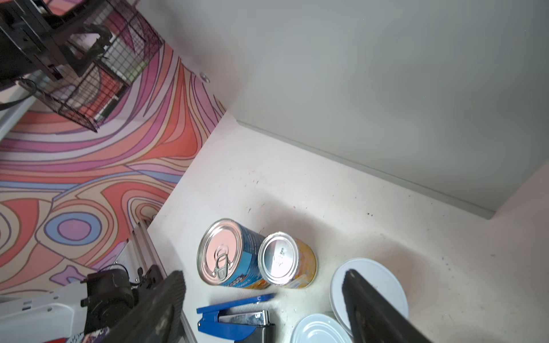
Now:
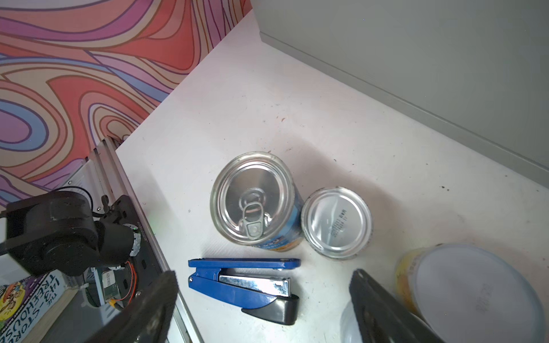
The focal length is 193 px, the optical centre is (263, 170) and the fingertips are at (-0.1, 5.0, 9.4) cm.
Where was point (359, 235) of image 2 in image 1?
[292, 264]
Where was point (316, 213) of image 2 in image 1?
[267, 254]
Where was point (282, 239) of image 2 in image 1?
[246, 277]
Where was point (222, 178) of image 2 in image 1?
[204, 241]
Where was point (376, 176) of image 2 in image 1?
[322, 214]
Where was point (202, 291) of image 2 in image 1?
[207, 333]
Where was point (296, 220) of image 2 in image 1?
[253, 261]
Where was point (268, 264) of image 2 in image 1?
[249, 300]
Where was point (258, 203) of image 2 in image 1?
[223, 254]
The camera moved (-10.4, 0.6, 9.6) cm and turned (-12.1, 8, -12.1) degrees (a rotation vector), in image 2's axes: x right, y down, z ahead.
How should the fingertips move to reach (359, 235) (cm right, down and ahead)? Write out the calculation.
Match in image 1: (292, 264)
Lens distortion: small
Corrected for the turn = (292, 264) rotated by (12.1, -8, 12.1) degrees = (249, 218)
Disparity in x = 249 - 359 = -110 px
Pixels from centre = 249 - 263 = -14 px
Depth = (focal length * move right - pixels from centre * move ahead) / disparity = (193 * (-10.4) - (-14) * 9.6) / (-110) = (-2007.2 - (-134.4)) / (-110) = -1872.8 / (-110) = 17.0 cm
Right of the camera ~ 8.5 cm
Down from the camera ~ 5.4 cm
From the fingertips = (right, down, depth) - fingertips = (8.5, 5.4, 17.0) - (-0.1, 5.0, 9.4) = (8.6, 0.4, 7.6) cm
Between the fingers? no
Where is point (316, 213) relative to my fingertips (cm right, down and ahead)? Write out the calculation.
Match in image 1: (267, 254)
Lens distortion: small
Corrected for the turn = (267, 254) rotated by (12.1, -8, 12.1) degrees = (228, 206)
Disparity in x = 228 - 316 = -88 px
Pixels from centre = 228 - 263 = -35 px
Depth = (focal length * move right - pixels from centre * move ahead) / disparity = (193 * (-10.4) - (-35) * 9.6) / (-88) = (-2007.2 - (-336)) / (-88) = -1671.2 / (-88) = 19.0 cm
Right of the camera ~ 5.3 cm
Down from the camera ~ 4.0 cm
From the fingertips = (right, down, depth) - fingertips = (5.3, 4.0, 19.0) - (-0.1, 5.0, 9.4) = (5.4, -1.0, 9.6) cm
Between the fingers? no
